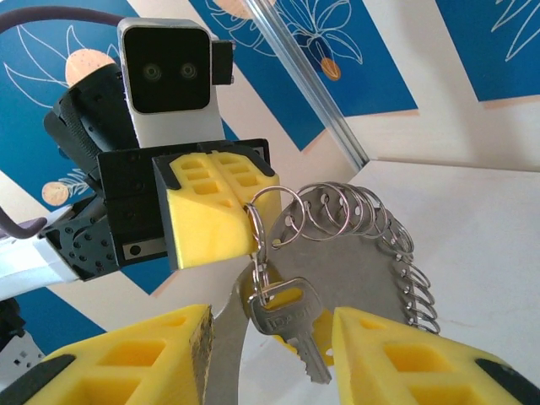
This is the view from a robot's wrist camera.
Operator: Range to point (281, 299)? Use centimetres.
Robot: 11.9
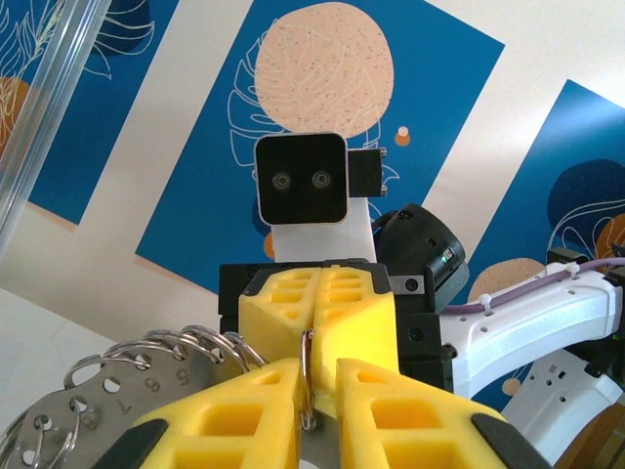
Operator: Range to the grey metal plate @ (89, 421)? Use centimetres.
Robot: 11.2
